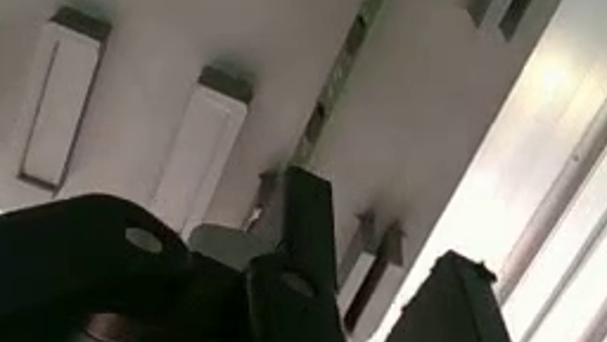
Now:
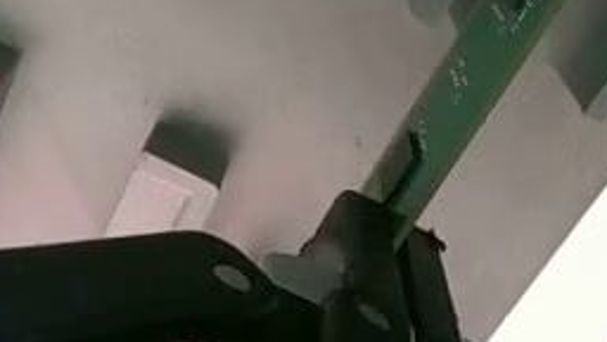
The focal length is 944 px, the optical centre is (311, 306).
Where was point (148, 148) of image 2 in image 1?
[200, 82]
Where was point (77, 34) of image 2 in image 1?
[148, 10]
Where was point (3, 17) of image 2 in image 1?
[100, 3]
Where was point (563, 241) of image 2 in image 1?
[489, 130]
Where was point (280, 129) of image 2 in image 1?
[286, 64]
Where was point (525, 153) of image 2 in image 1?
[454, 68]
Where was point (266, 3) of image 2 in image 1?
out of view
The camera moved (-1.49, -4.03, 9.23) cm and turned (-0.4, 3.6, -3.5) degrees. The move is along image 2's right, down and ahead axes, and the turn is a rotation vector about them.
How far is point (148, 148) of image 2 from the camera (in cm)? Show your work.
Match in image 1: (200, 82)
Lens distortion: small
With the camera's turn undone = (200, 82) rotated by (0.4, -3.6, 3.5) degrees = (153, 65)
Shift in y = 65 - 148 = -83 px
Pixels from centre = 65 - 306 = -241 px
Depth = (focal length * move down - pixels from centre * move ahead) / shift = (944 * (-4.03) - (-241) * 9.23) / (-83) = (-3804.32 - (-2224.43)) / (-83) = -1579.89 / (-83) = 19.0 cm
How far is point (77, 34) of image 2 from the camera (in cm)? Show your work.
Match in image 1: (148, 10)
Lens distortion: small
With the camera's turn undone = (148, 10) rotated by (0.4, -3.6, 3.5) degrees = (105, -12)
Shift in y = -12 - 34 = -46 px
Pixels from centre = -12 - 306 = -318 px
Depth = (focal length * move down - pixels from centre * move ahead) / shift = (944 * (-4.03) - (-318) * 9.23) / (-46) = (-3804.32 - (-2935.14)) / (-46) = -869.18 / (-46) = 18.9 cm
